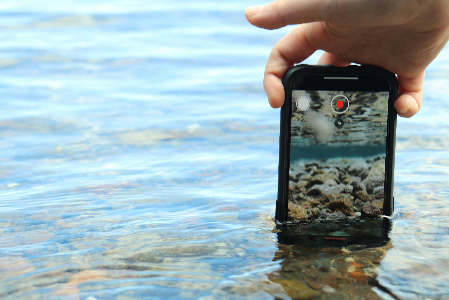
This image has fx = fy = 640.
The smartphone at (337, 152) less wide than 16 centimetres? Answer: yes
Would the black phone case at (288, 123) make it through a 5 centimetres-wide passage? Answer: no
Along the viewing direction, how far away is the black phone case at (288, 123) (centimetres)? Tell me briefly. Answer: Roughly 45.0 centimetres from the viewpoint.
